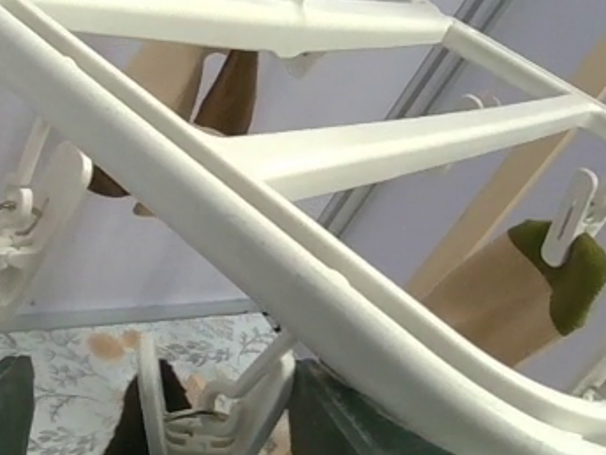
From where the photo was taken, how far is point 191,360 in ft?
2.720

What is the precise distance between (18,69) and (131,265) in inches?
26.58

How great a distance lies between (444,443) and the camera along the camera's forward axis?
120 mm

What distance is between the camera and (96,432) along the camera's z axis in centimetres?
67.5

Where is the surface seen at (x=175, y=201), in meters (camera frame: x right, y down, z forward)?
(-0.023, -0.005, 0.135)

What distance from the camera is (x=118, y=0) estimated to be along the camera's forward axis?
22.4 cm

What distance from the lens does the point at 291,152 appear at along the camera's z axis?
185mm

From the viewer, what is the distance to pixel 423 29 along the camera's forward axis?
0.387m

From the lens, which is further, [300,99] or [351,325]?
[300,99]

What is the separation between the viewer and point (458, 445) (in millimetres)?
119

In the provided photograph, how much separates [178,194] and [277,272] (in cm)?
2.3

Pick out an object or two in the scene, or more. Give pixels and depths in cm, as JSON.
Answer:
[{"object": "small olive-green sock", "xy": [561, 277], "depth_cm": 40.3}, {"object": "small white plastic clip", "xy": [210, 436], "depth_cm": 14.7}]

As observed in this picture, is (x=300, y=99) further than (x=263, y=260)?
Yes

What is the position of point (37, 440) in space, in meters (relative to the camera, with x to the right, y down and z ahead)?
(-0.234, 0.187, 0.631)

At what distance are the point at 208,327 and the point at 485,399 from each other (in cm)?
79.4

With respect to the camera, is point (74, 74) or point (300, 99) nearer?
point (74, 74)

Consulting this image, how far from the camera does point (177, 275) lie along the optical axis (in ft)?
2.863

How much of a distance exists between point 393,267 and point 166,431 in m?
0.795
